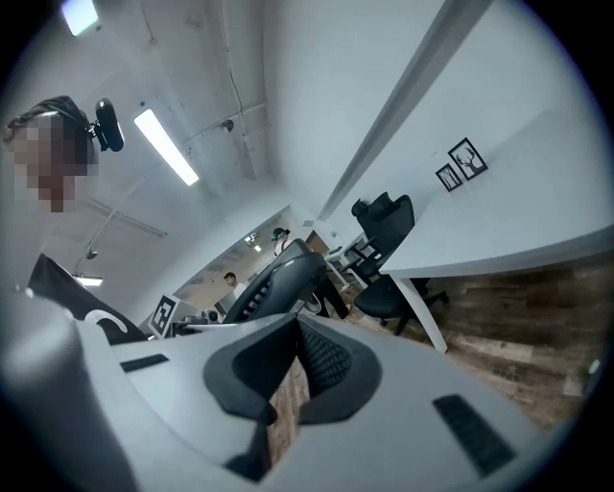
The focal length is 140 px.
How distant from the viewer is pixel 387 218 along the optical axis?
46.19 inches

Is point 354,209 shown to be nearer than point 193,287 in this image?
Yes

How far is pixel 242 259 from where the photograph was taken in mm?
4463

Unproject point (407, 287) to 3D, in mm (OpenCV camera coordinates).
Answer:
(488, 205, 591)

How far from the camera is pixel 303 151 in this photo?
1.869 meters

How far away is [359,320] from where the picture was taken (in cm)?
161.6

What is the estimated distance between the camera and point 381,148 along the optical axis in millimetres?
1129

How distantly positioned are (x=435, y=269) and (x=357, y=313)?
1677 mm

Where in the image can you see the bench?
(518, 232)

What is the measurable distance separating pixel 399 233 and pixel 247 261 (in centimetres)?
435.7

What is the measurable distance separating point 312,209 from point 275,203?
88.4cm

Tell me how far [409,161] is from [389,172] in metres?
0.238

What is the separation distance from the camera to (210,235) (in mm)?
2829

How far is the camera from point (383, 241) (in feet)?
4.158

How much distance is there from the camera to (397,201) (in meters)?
1.020

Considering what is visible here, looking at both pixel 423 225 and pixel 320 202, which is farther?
pixel 320 202

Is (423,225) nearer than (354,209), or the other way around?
(423,225)

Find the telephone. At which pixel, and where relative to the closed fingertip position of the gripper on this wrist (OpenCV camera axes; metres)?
[279,284], offset (-0.020, -0.009, 0.047)

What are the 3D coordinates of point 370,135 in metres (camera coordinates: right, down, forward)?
(0.601, -0.995, 1.065)
